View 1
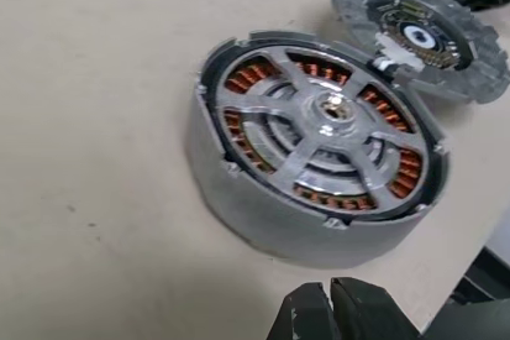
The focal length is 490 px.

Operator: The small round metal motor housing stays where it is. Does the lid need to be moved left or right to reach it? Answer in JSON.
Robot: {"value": "left"}
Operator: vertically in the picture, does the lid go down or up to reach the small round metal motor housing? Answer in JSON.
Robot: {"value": "down"}
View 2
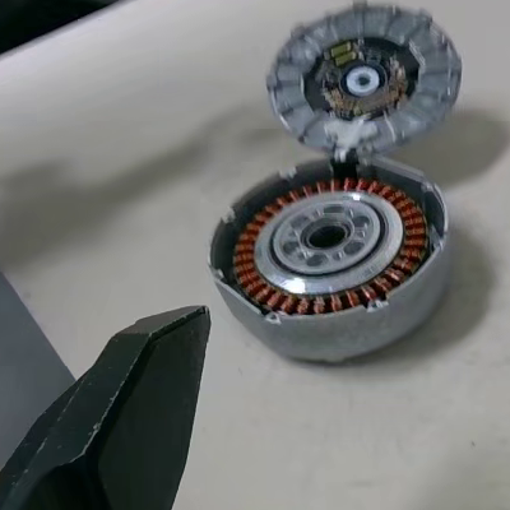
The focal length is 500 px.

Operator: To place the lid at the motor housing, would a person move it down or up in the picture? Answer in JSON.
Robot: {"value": "down"}
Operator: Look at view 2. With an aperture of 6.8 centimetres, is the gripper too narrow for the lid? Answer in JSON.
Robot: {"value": true}
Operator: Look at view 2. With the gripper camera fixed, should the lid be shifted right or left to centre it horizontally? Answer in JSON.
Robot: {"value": "left"}
